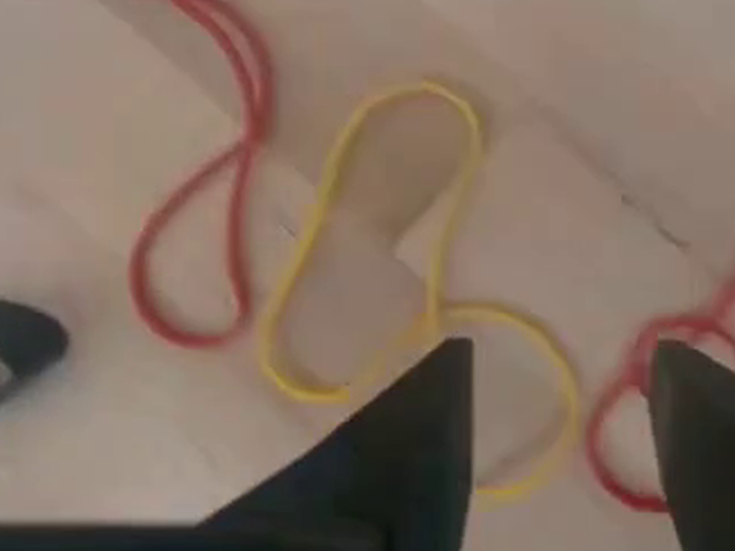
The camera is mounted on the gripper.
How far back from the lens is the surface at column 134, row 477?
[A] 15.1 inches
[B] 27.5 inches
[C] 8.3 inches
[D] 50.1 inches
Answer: C
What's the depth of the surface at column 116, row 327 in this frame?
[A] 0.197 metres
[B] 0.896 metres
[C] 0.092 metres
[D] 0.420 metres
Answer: A
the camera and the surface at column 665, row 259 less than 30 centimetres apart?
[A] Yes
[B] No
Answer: A
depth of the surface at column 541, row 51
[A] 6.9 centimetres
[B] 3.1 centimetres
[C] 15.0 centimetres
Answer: C
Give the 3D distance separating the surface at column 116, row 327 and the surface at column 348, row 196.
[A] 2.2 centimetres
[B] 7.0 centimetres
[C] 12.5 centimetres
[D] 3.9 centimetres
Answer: B
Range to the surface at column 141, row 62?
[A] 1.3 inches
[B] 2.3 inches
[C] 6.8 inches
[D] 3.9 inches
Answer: C
